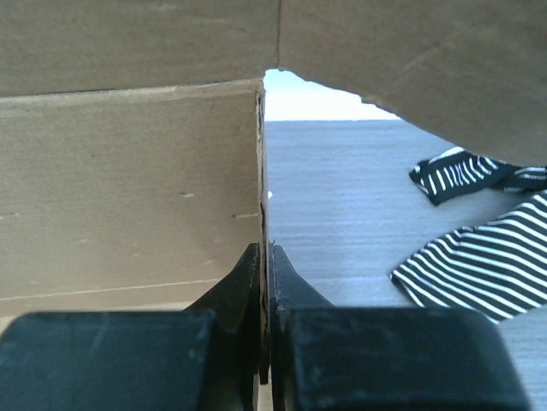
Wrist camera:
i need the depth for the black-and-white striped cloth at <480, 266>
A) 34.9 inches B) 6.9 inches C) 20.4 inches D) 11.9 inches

D

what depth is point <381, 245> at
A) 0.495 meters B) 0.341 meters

B

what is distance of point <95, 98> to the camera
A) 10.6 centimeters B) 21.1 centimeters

A

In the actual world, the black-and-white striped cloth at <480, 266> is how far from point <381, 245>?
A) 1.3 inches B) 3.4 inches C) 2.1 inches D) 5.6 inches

B

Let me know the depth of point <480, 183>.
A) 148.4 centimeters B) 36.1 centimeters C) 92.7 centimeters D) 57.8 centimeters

B

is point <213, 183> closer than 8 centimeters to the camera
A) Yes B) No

B

